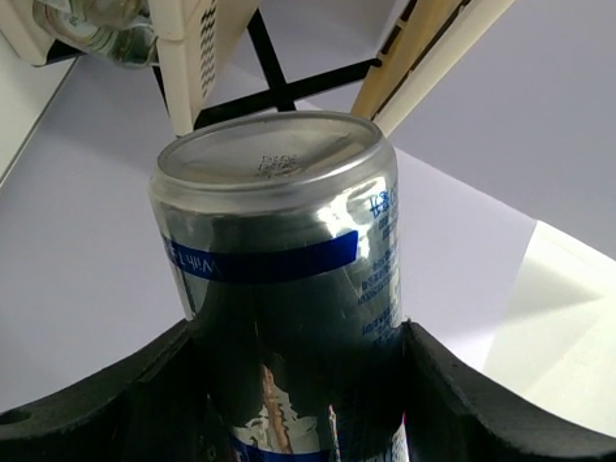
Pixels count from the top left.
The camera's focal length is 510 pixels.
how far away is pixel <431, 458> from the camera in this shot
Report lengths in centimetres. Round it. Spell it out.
ten centimetres
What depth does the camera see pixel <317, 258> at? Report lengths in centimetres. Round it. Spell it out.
nine centimetres
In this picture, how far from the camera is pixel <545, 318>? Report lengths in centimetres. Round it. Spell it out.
one hundred two centimetres
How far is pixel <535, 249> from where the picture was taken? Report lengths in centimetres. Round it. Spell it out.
one hundred four centimetres
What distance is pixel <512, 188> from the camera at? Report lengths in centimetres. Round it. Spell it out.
ninety-six centimetres
